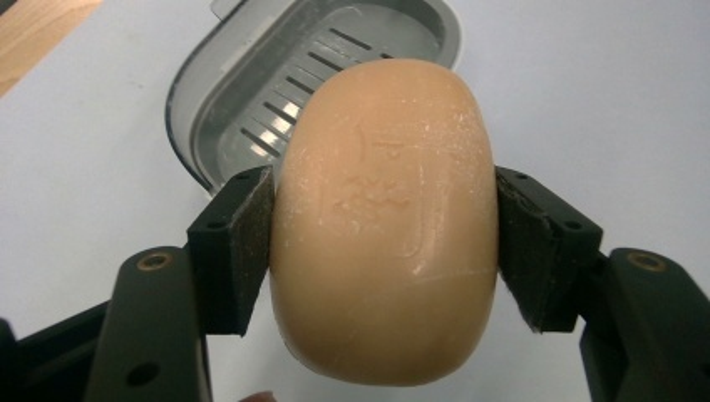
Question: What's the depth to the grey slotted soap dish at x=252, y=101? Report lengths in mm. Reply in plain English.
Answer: Depth: 173 millimeters.

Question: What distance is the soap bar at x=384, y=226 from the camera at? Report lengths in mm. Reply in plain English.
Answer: Somewhere near 80 millimeters.

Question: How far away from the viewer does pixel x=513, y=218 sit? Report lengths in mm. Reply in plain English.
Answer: Roughly 89 millimeters.

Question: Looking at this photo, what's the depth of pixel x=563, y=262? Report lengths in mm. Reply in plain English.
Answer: Depth: 74 millimeters.

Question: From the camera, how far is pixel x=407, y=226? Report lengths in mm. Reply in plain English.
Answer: The camera is 80 millimeters from pixel x=407, y=226.

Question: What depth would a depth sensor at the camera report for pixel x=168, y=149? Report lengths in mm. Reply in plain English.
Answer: About 193 millimeters.

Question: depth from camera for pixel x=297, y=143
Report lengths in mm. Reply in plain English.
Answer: I'd say 98 millimeters.

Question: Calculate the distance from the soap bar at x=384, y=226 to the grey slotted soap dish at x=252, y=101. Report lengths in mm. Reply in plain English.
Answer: Estimated: 120 millimeters.

